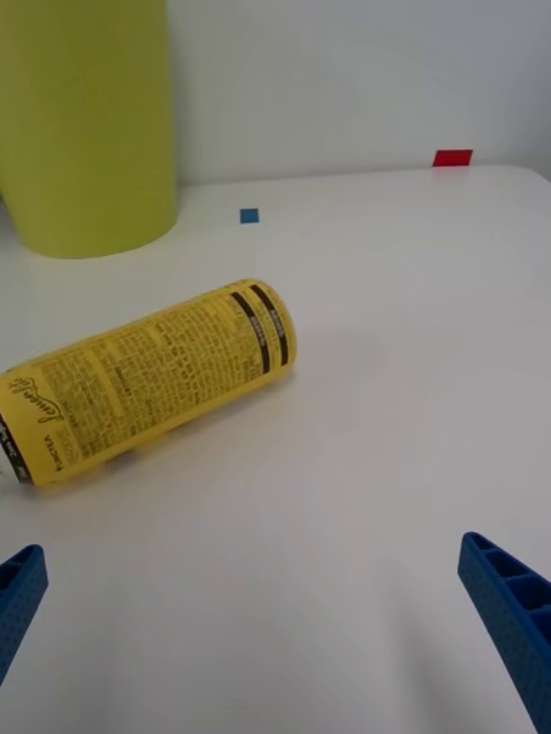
The estimated depth of the PET bottle at column 141, row 379 from the camera is 11.1 inches.
The estimated depth of the light green bin at column 62, row 82 from the camera is 16.5 inches.
The estimated depth of the spot at pixel column 304, row 341 from the camera is 15.6 inches.
The estimated depth of the spot at pixel column 207, row 318 from the camera is 12.2 inches.
The estimated depth of the spot at pixel column 327, row 688 from the camera is 8.2 inches.
The estimated depth of the spot at pixel column 399, row 700 from the camera is 8.1 inches.
